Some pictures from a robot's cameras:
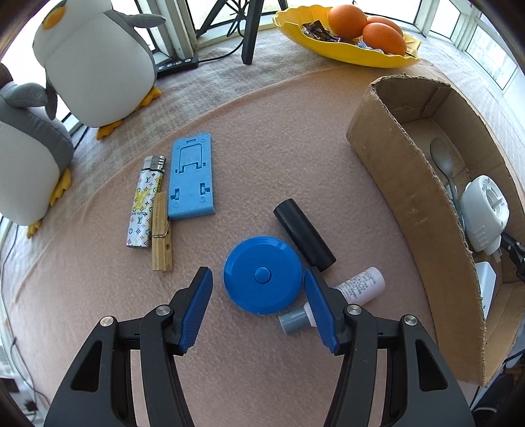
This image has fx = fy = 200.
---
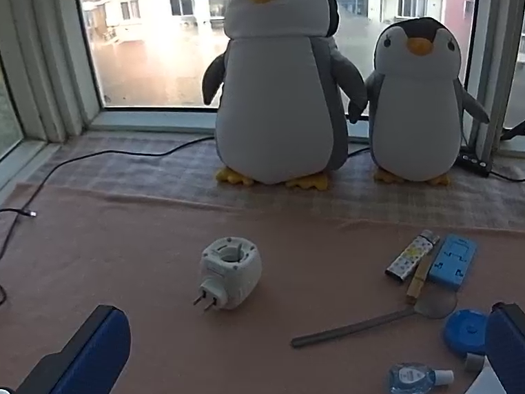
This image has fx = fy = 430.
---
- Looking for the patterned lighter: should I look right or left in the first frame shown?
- Left
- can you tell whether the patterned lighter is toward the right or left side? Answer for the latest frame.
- Right
